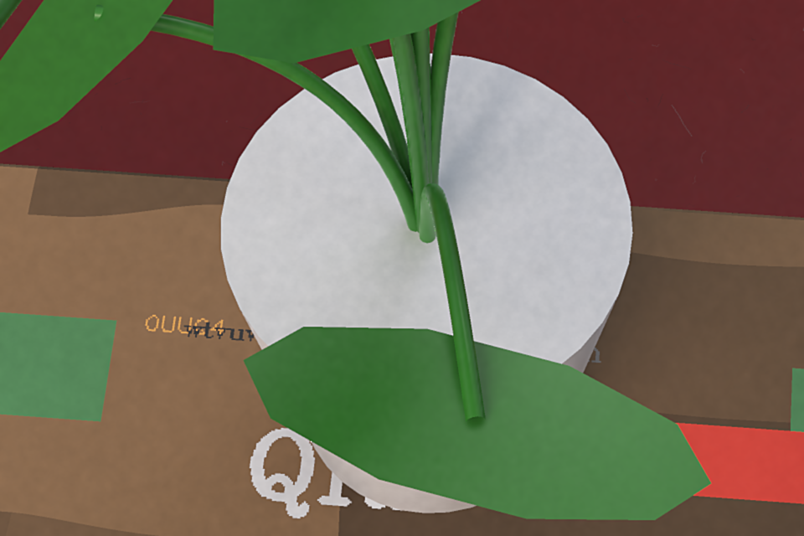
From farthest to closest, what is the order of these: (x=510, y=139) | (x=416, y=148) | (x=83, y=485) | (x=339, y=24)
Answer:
(x=83, y=485)
(x=510, y=139)
(x=416, y=148)
(x=339, y=24)

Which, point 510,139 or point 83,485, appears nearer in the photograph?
point 510,139

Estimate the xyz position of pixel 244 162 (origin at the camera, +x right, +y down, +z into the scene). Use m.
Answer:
(-0.037, -0.025, 0.712)

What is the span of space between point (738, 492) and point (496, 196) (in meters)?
0.112

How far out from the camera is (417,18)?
21.59 inches

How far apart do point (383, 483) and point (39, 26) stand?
15.4 cm

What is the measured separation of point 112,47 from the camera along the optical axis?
0.630 metres

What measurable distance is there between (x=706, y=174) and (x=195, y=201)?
100.4 cm

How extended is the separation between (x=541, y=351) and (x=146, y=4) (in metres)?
0.127

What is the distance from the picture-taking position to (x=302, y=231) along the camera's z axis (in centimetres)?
70.3

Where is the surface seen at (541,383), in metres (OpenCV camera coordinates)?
(0.027, 0.023, 0.593)

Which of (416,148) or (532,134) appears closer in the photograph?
(416,148)

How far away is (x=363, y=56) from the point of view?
668mm

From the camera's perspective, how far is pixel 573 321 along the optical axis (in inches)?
27.13

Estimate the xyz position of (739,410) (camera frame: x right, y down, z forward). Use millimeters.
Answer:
(87, 37, 773)

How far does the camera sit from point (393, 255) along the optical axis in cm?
69.9

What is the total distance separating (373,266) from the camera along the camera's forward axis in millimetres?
697

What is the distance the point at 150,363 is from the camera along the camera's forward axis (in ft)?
2.573

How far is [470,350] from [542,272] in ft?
0.352

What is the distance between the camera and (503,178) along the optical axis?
708 millimetres

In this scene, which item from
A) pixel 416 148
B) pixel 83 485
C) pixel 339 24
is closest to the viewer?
pixel 339 24

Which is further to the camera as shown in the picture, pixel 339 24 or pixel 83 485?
pixel 83 485

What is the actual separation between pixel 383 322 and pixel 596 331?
49mm
